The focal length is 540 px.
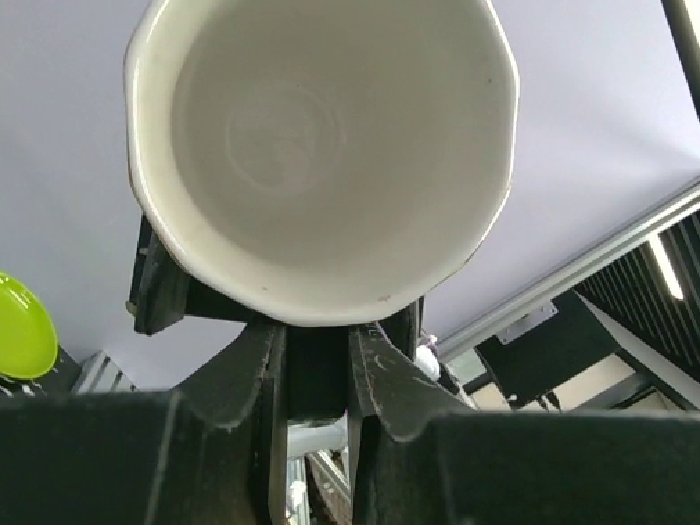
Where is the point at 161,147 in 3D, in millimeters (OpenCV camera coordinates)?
(-41, -25, 115)

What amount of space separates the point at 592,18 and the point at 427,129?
0.720 m

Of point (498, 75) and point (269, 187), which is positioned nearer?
point (498, 75)

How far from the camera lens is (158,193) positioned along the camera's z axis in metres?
0.107

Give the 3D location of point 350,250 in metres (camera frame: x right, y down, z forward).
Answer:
(0.000, -0.003, 0.138)

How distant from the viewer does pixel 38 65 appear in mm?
644

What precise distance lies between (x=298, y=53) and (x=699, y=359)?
14.508 feet

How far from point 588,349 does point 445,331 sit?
25.3 centimetres

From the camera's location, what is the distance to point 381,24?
0.403 feet

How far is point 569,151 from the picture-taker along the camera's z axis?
0.788 metres

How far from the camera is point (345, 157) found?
0.482 ft

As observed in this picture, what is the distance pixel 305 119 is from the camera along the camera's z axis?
145mm

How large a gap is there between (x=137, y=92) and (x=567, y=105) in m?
0.769

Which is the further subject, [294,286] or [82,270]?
[82,270]

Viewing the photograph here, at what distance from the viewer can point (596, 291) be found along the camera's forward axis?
188.11 inches

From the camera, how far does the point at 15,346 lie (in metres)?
0.625

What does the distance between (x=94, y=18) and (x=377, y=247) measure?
0.665 meters

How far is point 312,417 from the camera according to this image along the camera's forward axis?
0.127m

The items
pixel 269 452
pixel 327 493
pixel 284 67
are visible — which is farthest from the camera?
pixel 327 493

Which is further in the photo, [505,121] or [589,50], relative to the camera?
[589,50]

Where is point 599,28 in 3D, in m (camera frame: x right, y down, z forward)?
(0.335, -0.315, 0.722)

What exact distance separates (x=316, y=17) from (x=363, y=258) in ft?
0.192

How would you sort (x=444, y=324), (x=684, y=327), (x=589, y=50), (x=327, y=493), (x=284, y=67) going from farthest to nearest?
(x=684, y=327) → (x=327, y=493) → (x=444, y=324) → (x=589, y=50) → (x=284, y=67)
